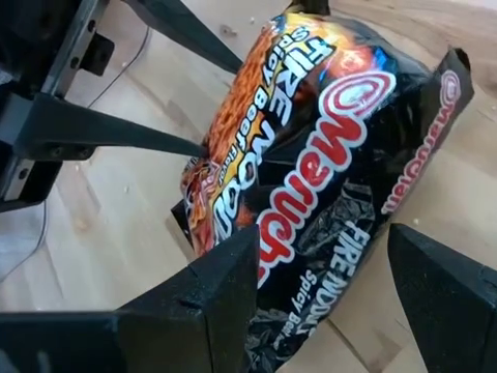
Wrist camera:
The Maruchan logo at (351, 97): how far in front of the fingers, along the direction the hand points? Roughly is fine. 2 cm
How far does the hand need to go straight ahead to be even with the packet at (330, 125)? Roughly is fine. 2 cm
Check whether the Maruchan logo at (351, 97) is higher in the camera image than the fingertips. yes
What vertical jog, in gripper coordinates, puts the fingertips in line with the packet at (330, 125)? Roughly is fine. 3 cm up
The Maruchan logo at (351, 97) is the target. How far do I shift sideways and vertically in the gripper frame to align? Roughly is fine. 1 cm right; 4 cm up
